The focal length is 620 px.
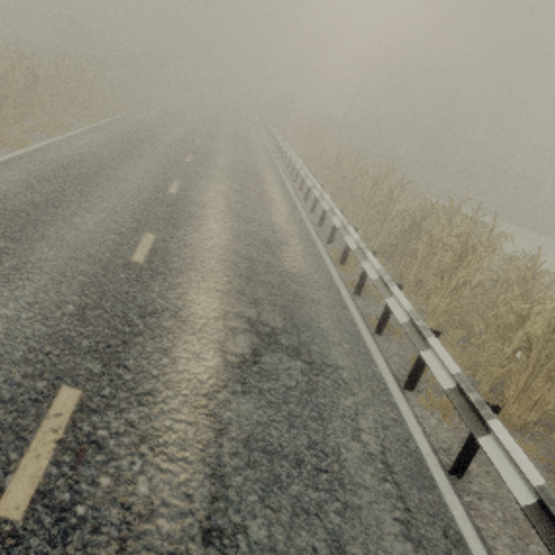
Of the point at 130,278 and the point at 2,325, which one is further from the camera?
the point at 130,278

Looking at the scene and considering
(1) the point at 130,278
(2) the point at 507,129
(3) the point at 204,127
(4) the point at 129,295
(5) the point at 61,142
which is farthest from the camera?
(2) the point at 507,129

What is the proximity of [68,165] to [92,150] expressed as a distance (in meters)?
3.03

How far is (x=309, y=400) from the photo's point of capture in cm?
663

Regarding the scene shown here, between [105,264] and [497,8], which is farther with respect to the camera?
[497,8]

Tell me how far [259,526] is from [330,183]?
21479mm

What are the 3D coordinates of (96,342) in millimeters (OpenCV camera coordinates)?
(-1859, 665, 6124)

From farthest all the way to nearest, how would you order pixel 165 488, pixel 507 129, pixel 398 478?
pixel 507 129 > pixel 398 478 > pixel 165 488

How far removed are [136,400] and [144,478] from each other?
1112 millimetres

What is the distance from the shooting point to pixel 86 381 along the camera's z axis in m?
5.33

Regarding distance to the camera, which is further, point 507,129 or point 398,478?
point 507,129

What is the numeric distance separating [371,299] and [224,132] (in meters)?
23.6

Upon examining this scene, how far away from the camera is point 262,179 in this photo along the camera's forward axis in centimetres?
2214

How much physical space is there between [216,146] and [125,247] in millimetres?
17984

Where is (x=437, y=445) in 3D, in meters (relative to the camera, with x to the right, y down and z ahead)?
(1.78, 1.92, 7.08)

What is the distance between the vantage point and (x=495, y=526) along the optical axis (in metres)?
5.85

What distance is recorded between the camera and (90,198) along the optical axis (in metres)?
11.8

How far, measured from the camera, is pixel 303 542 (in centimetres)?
430

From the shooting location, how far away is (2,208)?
31.5 ft

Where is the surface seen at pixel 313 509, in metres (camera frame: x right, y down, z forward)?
(0.28, 1.83, 4.74)

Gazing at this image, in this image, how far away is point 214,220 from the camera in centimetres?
1339

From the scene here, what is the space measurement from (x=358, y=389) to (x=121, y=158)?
11932 millimetres
